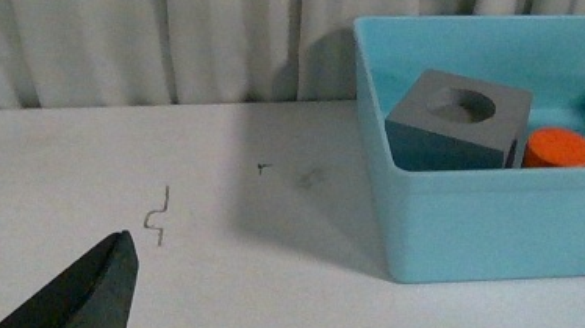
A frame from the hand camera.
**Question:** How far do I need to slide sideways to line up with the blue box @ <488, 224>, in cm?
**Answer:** 9.9 centimeters to the right

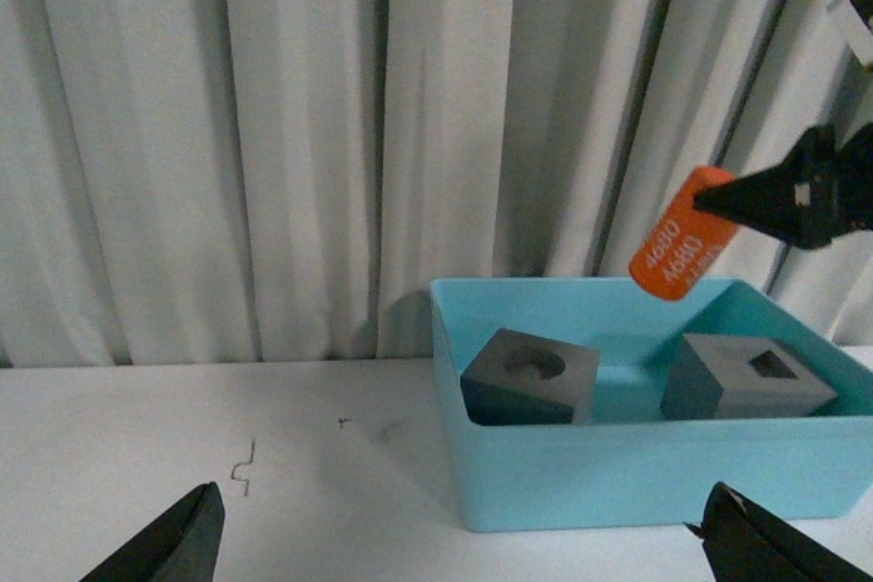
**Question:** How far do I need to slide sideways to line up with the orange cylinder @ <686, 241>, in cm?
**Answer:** 16.7 centimeters to the right

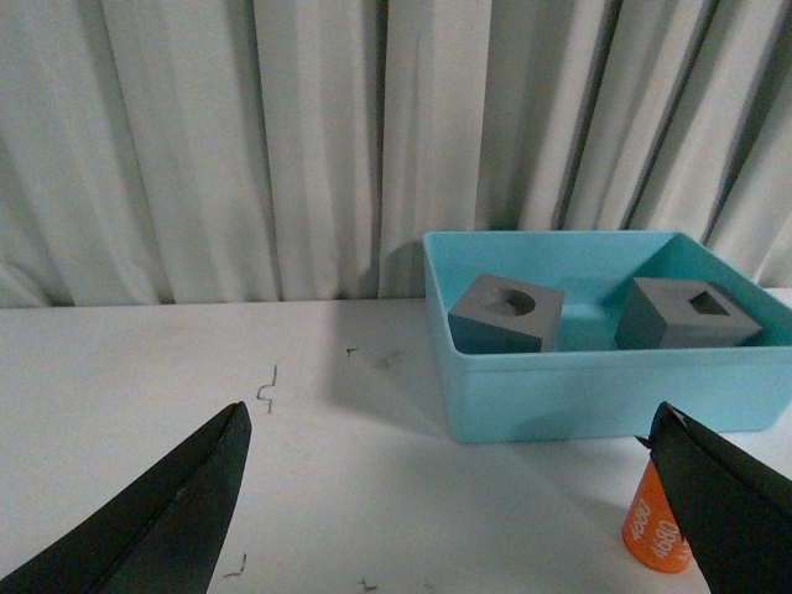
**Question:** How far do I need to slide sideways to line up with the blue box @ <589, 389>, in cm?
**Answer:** 14.7 centimeters to the right

